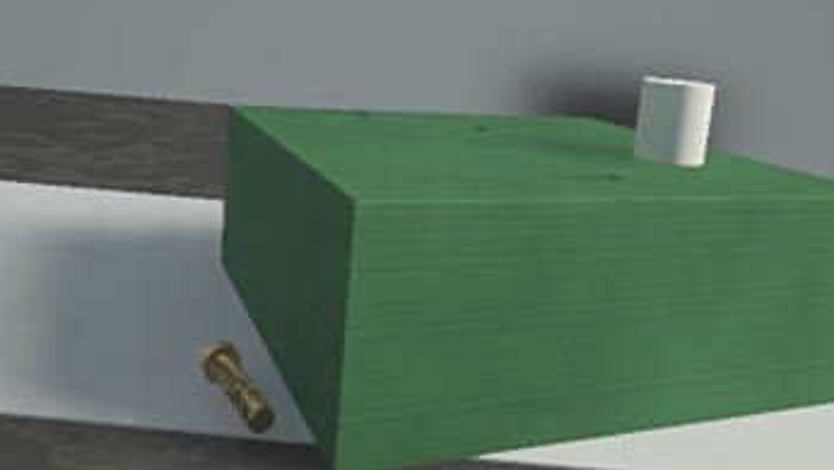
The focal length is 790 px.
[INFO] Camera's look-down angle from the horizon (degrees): 15°
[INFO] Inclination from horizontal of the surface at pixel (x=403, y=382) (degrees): 90°
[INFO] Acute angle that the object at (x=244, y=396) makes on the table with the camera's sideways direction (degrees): 60°
